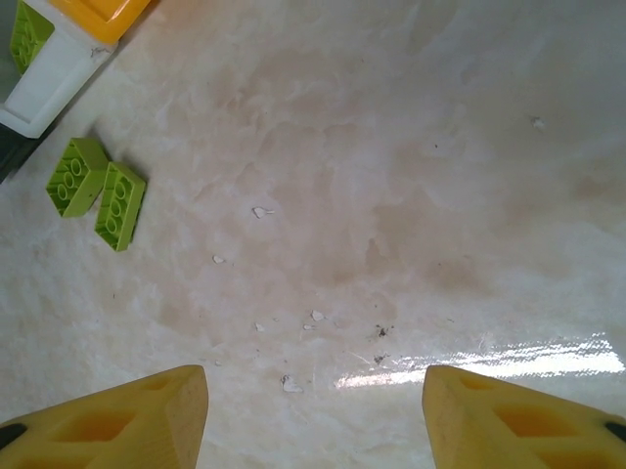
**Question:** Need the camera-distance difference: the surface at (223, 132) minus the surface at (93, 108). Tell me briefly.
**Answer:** Depth difference is -61 mm.

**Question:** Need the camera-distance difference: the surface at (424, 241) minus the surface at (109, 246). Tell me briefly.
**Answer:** Depth difference is -136 mm.

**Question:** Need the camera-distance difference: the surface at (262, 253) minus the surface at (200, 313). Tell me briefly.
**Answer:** Depth difference is -41 mm.

